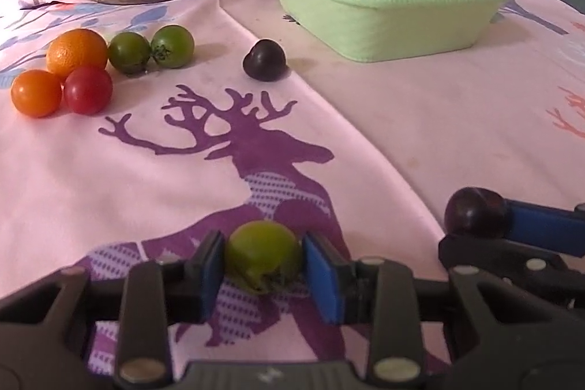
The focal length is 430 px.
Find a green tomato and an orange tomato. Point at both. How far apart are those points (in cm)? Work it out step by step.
Green tomato: pixel (263, 259), depth: about 13.9 cm
Orange tomato: pixel (36, 92), depth: about 22.0 cm
Difference in the image plane: about 14.8 cm
Depth difference = 22.0 - 13.9 = 8.1 cm
Straight-line distance = sqrt(difference in the image plane^2 + depth difference^2) = sqrt(14.8^2 + 8.1^2) = 16.9 cm
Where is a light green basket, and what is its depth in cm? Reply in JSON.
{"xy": [446, 4], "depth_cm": 25.8}
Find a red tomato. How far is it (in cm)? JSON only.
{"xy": [87, 87], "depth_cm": 22.3}
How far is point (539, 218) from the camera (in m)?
0.15
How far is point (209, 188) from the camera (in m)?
0.19
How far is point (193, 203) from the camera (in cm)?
18.4
